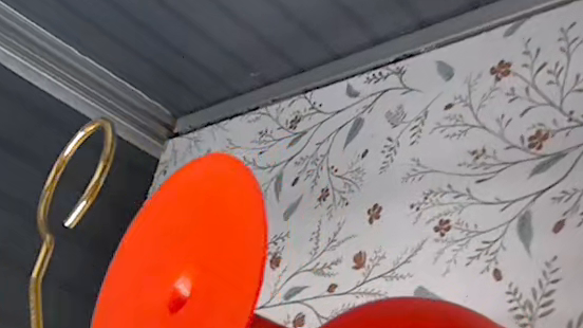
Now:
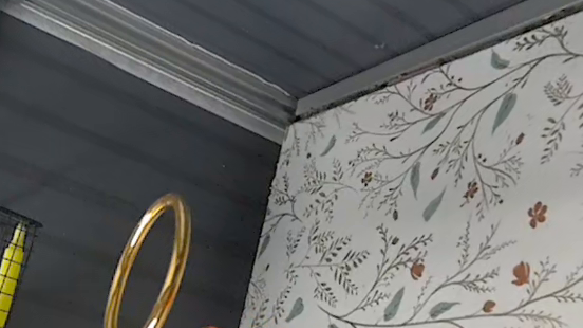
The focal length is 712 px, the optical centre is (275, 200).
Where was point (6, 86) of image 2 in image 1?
out of view
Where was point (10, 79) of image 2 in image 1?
out of view
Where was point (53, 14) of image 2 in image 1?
out of view
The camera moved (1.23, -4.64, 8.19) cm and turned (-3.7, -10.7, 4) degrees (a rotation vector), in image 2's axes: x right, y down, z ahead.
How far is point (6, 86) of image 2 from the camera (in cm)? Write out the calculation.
In image 1: out of view, so can't triangulate
Depth by eye ~ 75.7 cm
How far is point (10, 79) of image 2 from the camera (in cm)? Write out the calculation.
In image 1: out of view, so can't triangulate
Depth by eye ~ 75.9 cm
